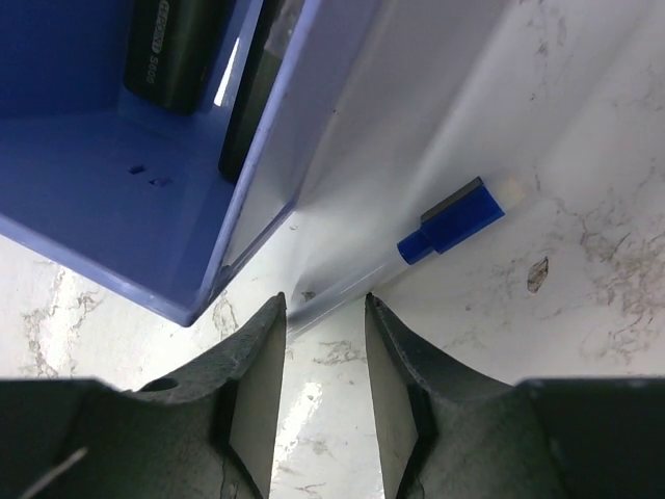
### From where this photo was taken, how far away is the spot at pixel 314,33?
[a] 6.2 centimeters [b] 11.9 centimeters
a

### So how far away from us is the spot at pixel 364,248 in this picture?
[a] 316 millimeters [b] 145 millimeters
b

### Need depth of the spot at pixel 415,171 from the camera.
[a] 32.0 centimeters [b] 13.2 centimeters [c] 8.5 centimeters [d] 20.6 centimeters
b

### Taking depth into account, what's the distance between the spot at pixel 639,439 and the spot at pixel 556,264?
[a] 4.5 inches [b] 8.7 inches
a

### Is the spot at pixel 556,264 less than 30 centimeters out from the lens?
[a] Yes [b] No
a

